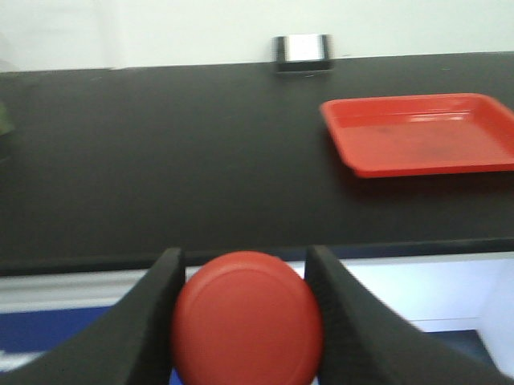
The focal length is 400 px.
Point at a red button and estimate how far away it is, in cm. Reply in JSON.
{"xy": [246, 322], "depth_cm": 10.0}
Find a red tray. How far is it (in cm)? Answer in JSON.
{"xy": [446, 132], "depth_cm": 72.6}
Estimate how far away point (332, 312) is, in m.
0.09
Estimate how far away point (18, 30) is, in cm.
107.7
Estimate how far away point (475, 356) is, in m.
1.17
